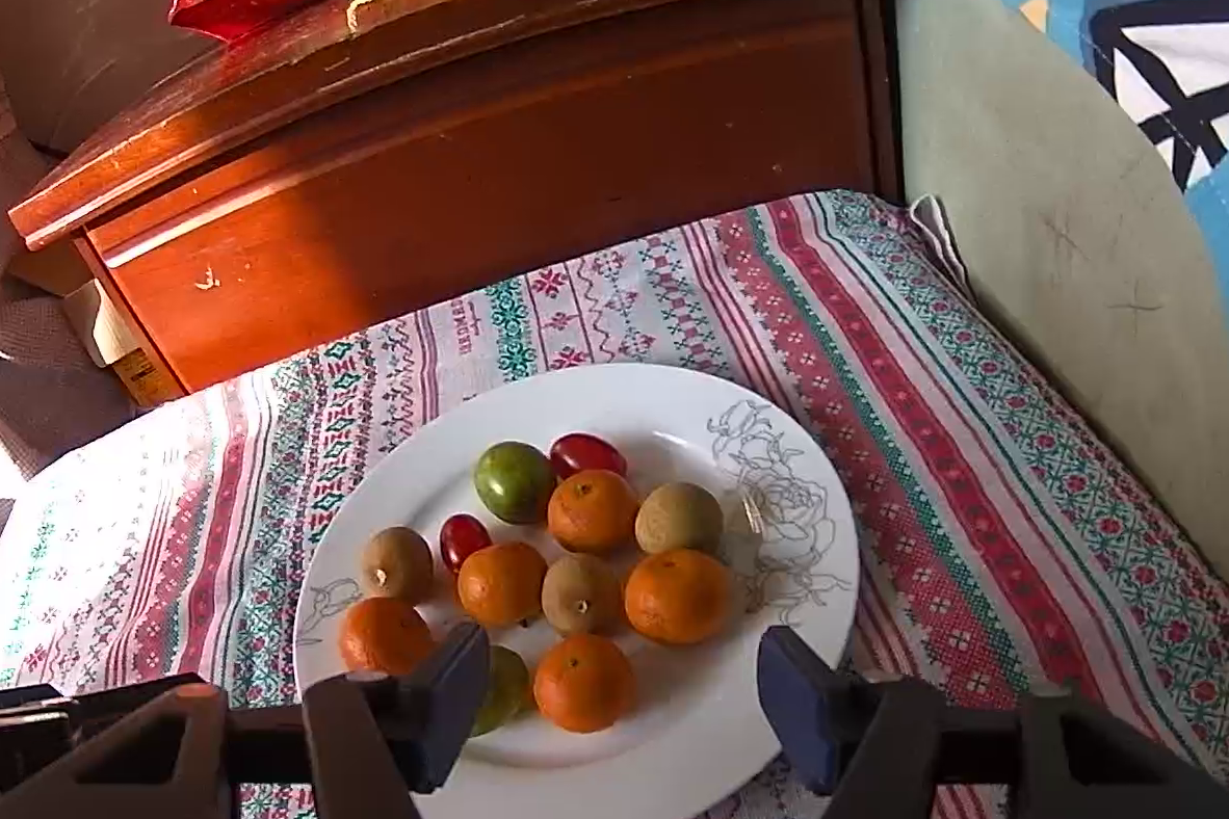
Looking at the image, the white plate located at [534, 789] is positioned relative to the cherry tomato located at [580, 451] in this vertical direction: down.
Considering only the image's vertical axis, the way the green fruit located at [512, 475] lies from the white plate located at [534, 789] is up.
